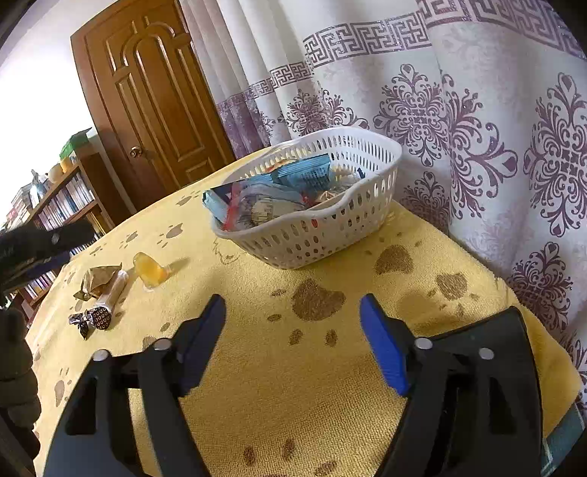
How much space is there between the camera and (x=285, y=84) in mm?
465

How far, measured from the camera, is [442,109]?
0.681 feet

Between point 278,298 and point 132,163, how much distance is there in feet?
4.811

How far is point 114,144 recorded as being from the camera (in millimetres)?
1035

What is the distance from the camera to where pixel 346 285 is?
0.575 ft

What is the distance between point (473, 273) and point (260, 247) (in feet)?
0.498

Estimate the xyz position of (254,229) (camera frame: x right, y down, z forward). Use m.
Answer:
(-0.024, -0.006, 0.143)

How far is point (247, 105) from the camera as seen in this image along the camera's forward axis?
0.870 meters

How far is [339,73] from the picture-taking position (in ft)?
0.800

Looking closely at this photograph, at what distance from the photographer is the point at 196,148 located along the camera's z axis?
123.9cm

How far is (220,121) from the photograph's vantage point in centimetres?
120.3

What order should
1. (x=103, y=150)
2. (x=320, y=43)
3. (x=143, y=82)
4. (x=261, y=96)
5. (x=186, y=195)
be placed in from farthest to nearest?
(x=103, y=150) > (x=143, y=82) > (x=261, y=96) > (x=186, y=195) > (x=320, y=43)

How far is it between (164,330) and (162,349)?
0.156 m

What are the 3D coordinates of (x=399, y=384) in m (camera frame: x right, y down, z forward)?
(0.036, 0.050, 0.062)

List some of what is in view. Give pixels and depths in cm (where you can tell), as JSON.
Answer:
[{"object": "gold-wrapped packet", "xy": [99, 278], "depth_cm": 25.4}, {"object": "white plastic basket", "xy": [312, 233], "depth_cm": 15.9}, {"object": "bookshelf", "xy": [55, 202]}, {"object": "orange jelly cup", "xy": [152, 268], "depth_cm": 24.6}, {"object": "purple-patterned white curtain", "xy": [463, 104], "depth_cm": 10.4}, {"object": "brown door", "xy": [154, 104], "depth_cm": 101.8}]

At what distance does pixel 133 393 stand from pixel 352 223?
24.1cm

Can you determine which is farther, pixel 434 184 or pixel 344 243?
pixel 434 184

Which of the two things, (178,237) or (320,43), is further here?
(178,237)
